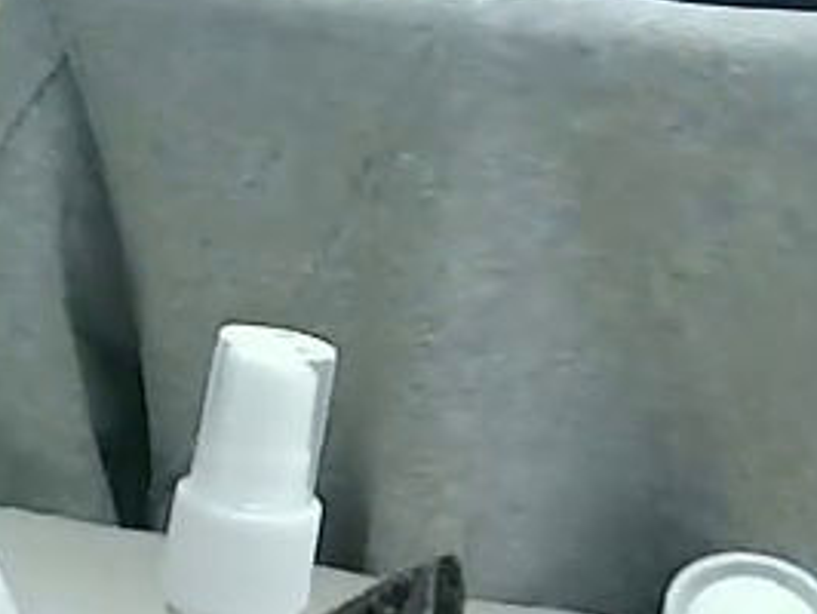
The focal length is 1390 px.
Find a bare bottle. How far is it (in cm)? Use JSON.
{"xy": [241, 544], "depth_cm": 20.5}
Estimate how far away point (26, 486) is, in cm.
52.0
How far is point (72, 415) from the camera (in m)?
0.50
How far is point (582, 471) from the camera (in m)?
0.42
